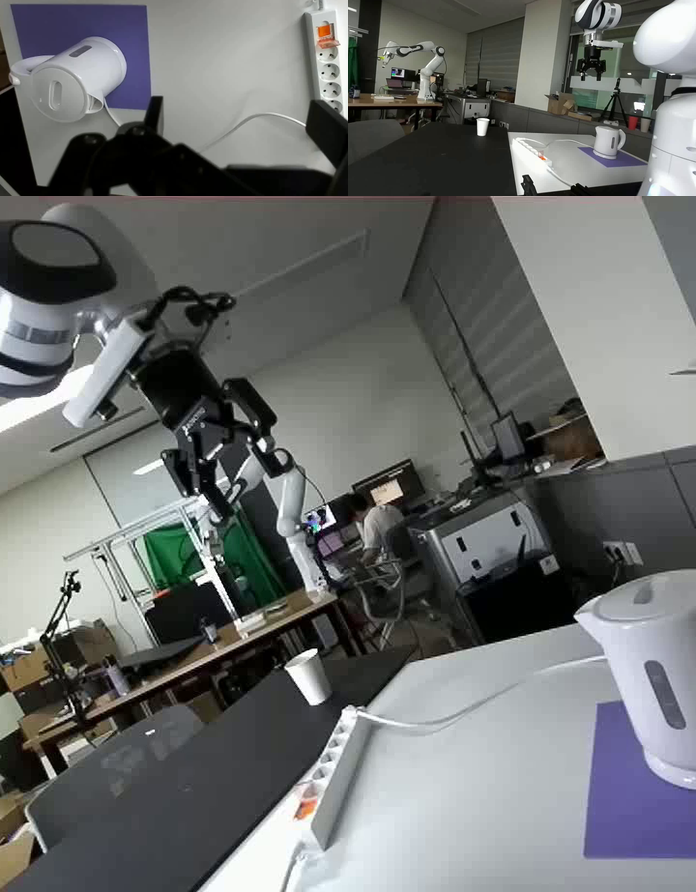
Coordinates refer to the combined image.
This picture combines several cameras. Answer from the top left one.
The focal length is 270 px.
Between the purple mat @ <130, 25> and the white kettle @ <75, 80>, what's the distance? No need to be exact.
It's about 18 cm.
width of the white kettle @ <75, 80>? No need to be exact.
The white kettle @ <75, 80>: about 14 cm.
The thin white lead @ <269, 114> or the white kettle @ <75, 80>, farther from camera?
Farther: the thin white lead
How long is the white kettle @ <75, 80> at its longest point? No need to be exact.
That's around 21 cm.
